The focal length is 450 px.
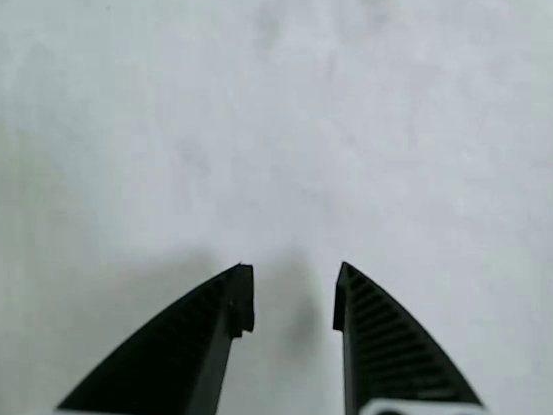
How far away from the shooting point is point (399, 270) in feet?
0.449

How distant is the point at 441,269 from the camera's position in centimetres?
13.6

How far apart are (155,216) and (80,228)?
0.026 metres

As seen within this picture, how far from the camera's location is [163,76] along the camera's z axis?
0.505 ft

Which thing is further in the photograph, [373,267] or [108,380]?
[373,267]

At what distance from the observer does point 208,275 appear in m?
0.143

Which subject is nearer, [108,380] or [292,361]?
[108,380]

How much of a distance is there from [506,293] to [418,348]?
52 mm

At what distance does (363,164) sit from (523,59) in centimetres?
5.9

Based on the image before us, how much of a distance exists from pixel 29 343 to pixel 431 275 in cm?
13.0

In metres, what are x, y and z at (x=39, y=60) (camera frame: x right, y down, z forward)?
(-0.083, -0.051, 0.159)

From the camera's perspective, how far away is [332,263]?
0.457 feet

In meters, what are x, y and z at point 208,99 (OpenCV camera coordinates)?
(-0.023, -0.036, 0.151)

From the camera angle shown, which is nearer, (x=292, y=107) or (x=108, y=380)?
(x=108, y=380)

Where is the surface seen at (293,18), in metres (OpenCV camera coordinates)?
(0.006, -0.063, 0.151)

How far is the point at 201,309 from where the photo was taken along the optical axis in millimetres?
112

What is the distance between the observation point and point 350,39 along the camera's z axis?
0.486ft

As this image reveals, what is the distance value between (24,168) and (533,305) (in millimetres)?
168

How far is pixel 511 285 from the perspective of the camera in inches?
5.25

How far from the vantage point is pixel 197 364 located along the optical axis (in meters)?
0.093

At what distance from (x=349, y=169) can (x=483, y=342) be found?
6.5 cm
